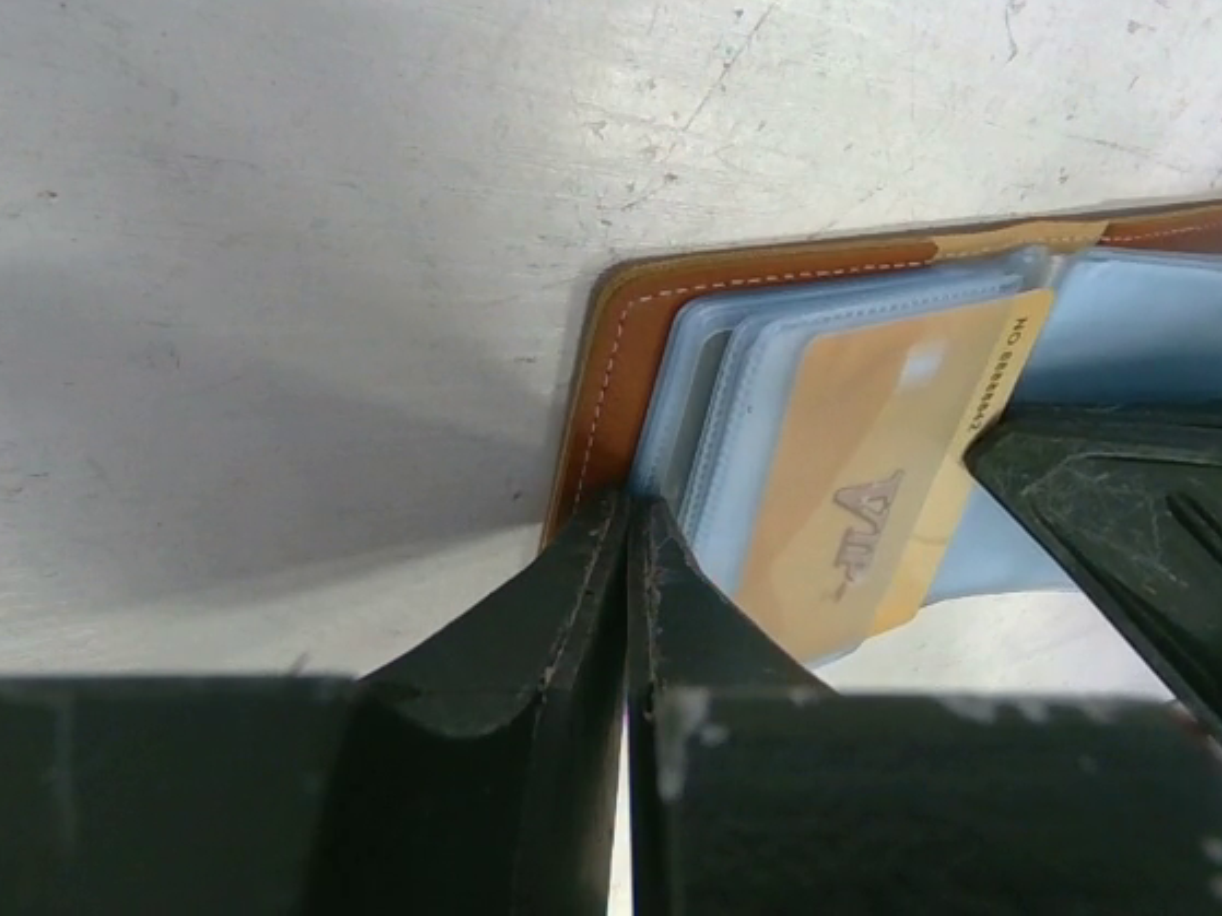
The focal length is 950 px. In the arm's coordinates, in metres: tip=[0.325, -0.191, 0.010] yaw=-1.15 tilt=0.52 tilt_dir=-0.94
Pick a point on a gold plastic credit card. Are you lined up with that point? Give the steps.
Gold plastic credit card: pixel (862, 490)
Where the gripper would land: (611, 487)
Error right in the image ≈ 0.042 m
Error up in the image ≈ -0.011 m
Image right, in the arm's axes = (cos(yaw), sin(yaw)) = (cos(-1.15), sin(-1.15)) = (0.408, -0.913)
Image up, in the arm's axes = (-sin(yaw), cos(yaw)) = (0.913, 0.408)
Move = error right × image right + error up × image up = 0.042 × (0.408, -0.913) + (-0.011) × (0.913, 0.408) = (0.007, -0.043) m
Goal = tip + move = (0.325, -0.191) + (0.007, -0.043) = (0.332, -0.234) m
Distance to move = √(0.007² + (-0.043)²) = 0.044 m
Lined up (within 0.02 m)? 0.044 ≥ 0.02, so no
